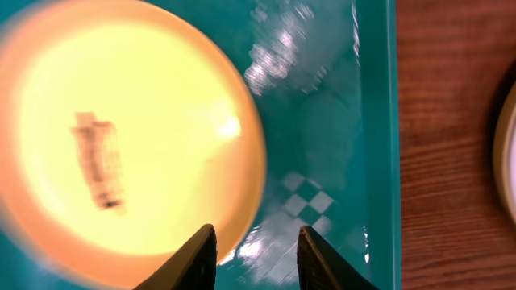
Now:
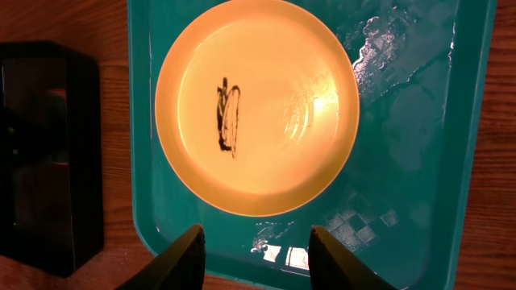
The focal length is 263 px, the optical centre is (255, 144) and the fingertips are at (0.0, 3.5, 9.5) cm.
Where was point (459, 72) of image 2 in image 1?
[370, 72]
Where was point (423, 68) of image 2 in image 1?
[330, 70]
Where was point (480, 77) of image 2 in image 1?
[392, 77]
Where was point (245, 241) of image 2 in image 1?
out of view
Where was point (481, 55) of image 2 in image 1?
[389, 50]
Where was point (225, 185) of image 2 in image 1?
[120, 250]
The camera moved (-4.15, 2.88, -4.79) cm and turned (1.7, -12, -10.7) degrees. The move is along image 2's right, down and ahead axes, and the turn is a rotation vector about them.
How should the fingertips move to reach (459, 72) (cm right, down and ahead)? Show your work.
In image 1: (370, 72)
Lens distortion: small
Without the rotation = (370, 72) rotated by (-1.7, 12, 10.7) degrees = (455, 102)
Disparity in y = 102 − 72 = 30 px
Pixels from centre = 102 − 144 = -42 px
Depth = (focal length × move down − pixels from centre × move ahead) ÷ disparity = (263 × 2.88 − (-42) × (-4.79)) ÷ 30 = (757.44 − 201.18) ÷ 30 = 556.26 ÷ 30 = 18.5 cm
Right of the camera ≈ 14.6 cm
Down from the camera ≈ -5.1 cm
From the fingertips = (right, down, depth) − fingertips = (14.6, -5.1, 18.5) − (0.0, 3.5, 9.5) = (14.6, -8.6, 9.0) cm
Between the fingers? no
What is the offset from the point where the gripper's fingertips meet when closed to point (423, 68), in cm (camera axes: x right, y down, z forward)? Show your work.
In image 1: (330, 70)
Lens distortion: small
Without the rotation = (330, 70) rotated by (-1.7, 12, 10.7) degrees = (407, 94)
Disparity in y = 94 − 68 = 26 px
Pixels from centre = 94 − 144 = -50 px
Depth = (focal length × move down − pixels from centre × move ahead) ÷ disparity = (263 × 2.88 − (-50) × (-4.79)) ÷ 26 = (757.44 − 239.5) ÷ 26 = 517.94 ÷ 26 = 19.9 cm
Right of the camera ≈ 12.9 cm
Down from the camera ≈ -5.8 cm
From the fingertips = (right, down, depth) − fingertips = (12.9, -5.8, 19.9) − (0.0, 3.5, 9.5) = (12.9, -9.3, 10.4) cm
Between the fingers? no
